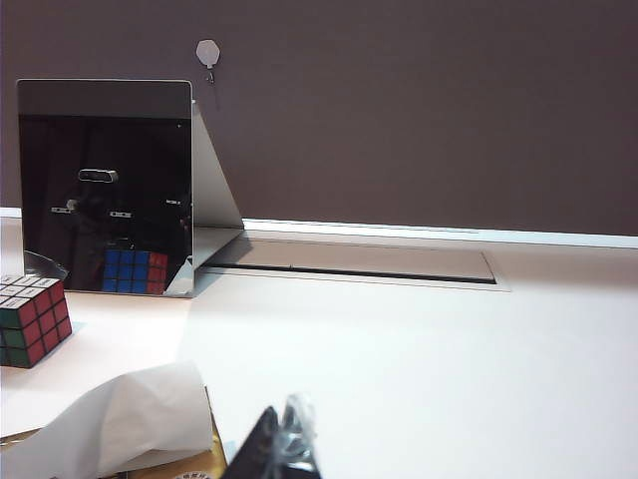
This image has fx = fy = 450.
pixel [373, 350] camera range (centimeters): 41.5
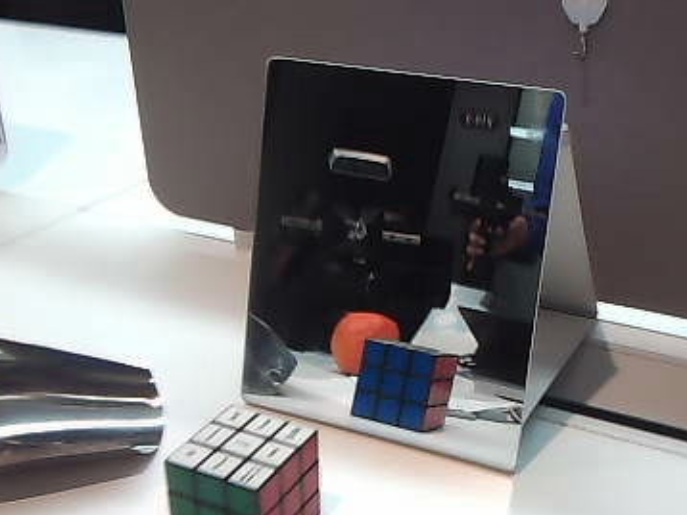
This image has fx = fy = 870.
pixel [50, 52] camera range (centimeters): 165.2
